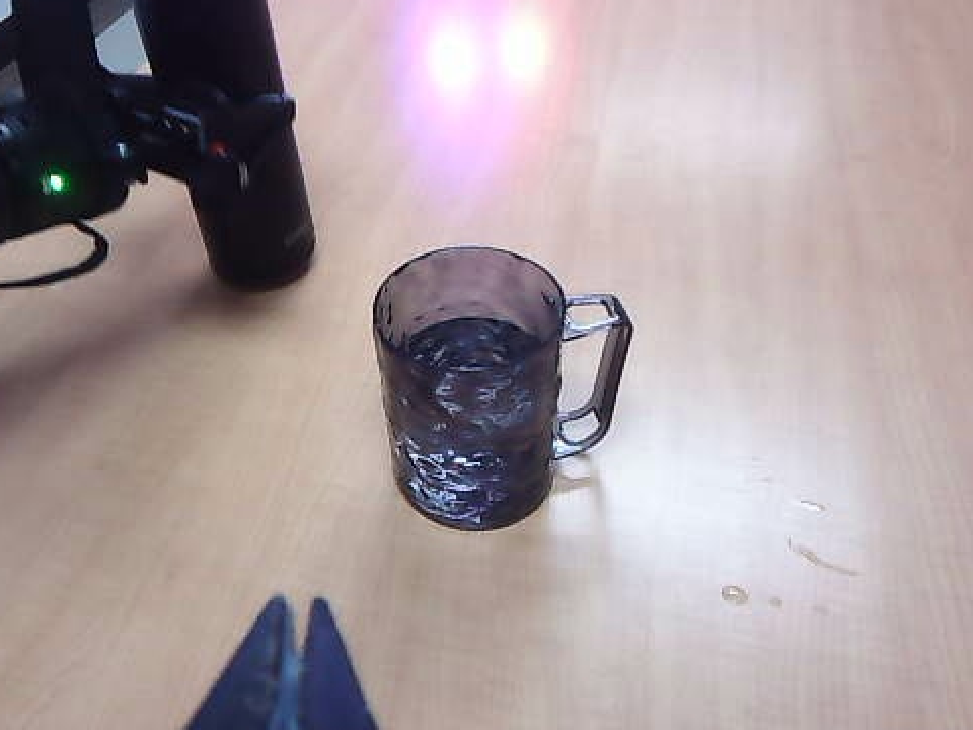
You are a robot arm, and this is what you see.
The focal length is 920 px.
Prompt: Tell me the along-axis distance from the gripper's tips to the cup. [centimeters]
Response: 27.9 centimeters

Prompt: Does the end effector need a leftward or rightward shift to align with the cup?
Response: right

